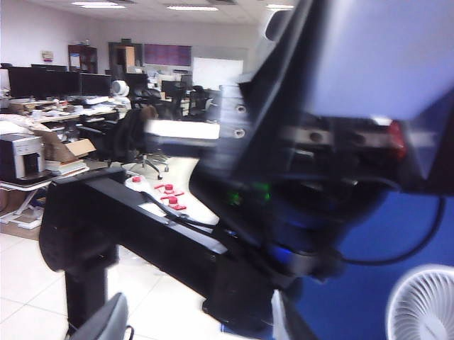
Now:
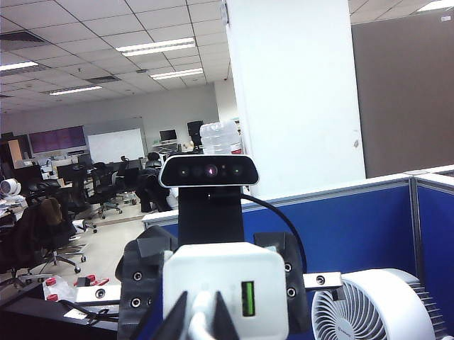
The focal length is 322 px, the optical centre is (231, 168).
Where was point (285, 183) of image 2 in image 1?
hidden
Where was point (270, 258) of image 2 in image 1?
moved
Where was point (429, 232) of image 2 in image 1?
out of view
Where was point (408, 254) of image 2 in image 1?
out of view
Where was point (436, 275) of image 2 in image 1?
out of view
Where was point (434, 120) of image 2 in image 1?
out of view
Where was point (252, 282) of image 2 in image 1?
moved
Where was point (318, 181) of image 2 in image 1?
hidden
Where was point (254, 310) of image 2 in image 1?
moved
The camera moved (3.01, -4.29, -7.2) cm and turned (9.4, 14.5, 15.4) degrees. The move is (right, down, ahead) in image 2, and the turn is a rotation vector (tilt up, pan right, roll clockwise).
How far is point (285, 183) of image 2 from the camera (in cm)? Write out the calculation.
Same point in image 1: hidden, so can't triangulate
Depth by eye ≈ 175.7 cm
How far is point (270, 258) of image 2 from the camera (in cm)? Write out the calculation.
Same point in image 1: it moved, so can't triangulate
Depth by eye ≈ 10.2 cm
